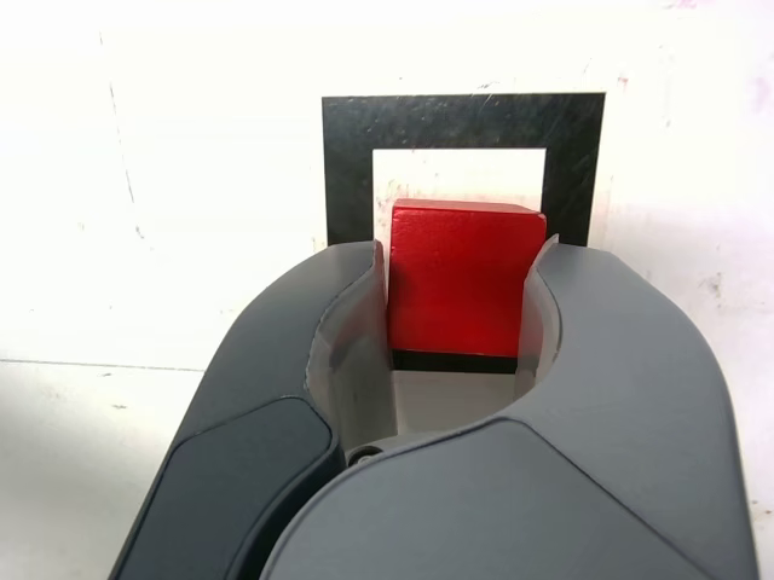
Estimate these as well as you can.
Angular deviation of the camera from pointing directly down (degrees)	18
